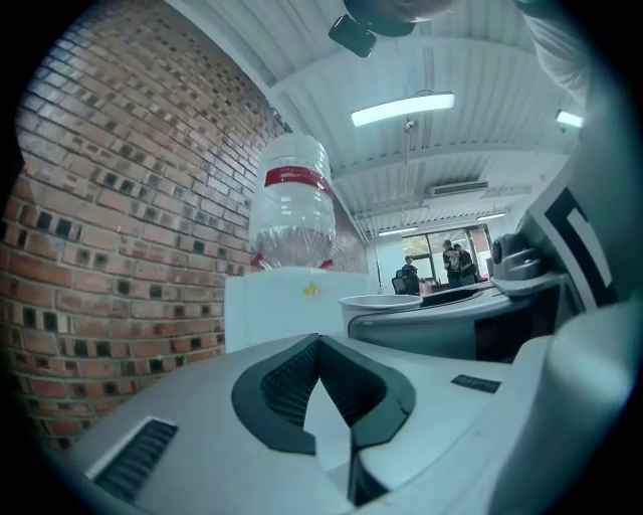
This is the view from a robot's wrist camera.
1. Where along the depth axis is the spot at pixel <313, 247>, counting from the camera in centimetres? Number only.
34.3
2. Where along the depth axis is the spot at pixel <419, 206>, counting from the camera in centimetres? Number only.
314.6
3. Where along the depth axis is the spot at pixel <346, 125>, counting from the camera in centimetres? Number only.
164.2
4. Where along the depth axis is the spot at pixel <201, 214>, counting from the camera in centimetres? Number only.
49.9
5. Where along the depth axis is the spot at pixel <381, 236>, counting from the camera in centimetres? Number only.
406.9
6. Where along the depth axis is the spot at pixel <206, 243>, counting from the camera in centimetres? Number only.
51.2
